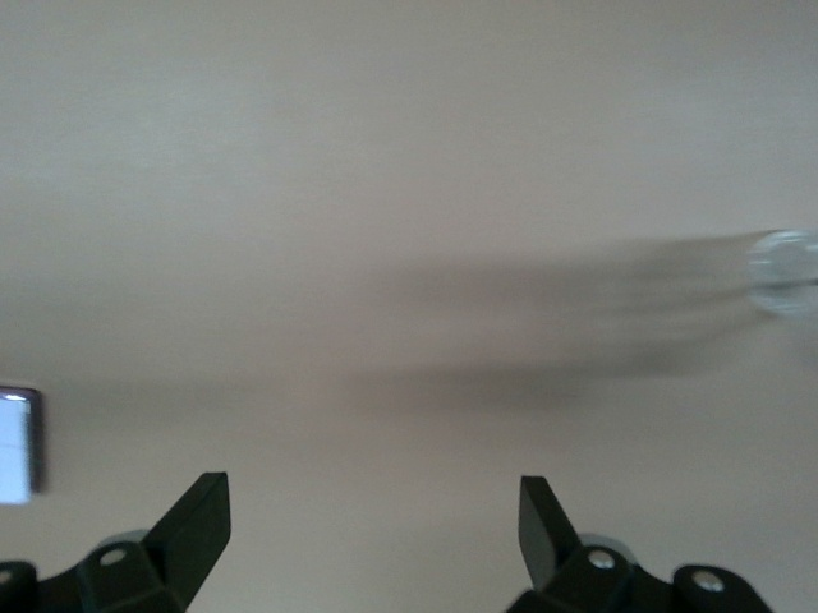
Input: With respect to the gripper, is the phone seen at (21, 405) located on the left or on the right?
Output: left
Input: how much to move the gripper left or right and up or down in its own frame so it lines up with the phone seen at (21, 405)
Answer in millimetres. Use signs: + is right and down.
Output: [-272, 33]
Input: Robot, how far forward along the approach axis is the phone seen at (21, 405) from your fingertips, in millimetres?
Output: 193
